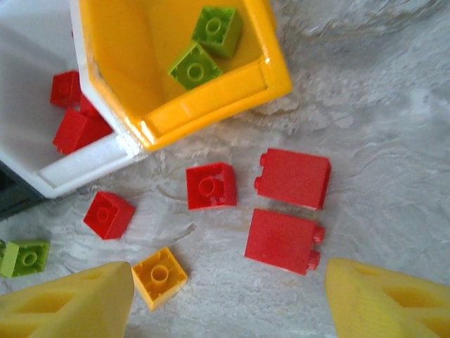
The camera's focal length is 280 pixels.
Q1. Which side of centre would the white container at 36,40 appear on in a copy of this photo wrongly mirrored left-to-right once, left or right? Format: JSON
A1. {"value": "right"}

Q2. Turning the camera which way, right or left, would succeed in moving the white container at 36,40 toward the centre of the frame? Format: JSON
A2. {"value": "left"}

